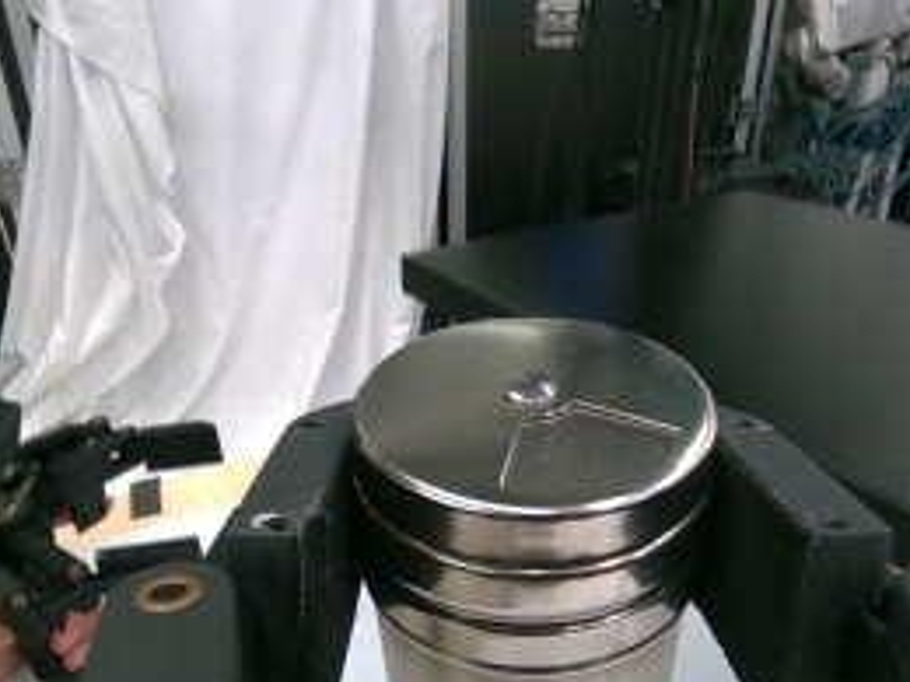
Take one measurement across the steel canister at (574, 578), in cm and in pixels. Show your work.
Real span ≈ 3.5 cm
Opposite edges: (369, 578), (687, 578)
Span in the image = 687 - 369 = 318 px
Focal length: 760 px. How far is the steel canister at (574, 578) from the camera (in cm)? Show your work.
Depth = focal length × real span / span in the image = 760 × 3.5 / 318 = 8.4 cm
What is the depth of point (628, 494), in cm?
7.3
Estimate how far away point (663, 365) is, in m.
0.093
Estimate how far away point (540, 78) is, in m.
1.903
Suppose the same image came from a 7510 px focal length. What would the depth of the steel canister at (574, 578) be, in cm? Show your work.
Depth = focal length × real span / span in the image = 7510 × 3.5 / 318 = 82.7 cm
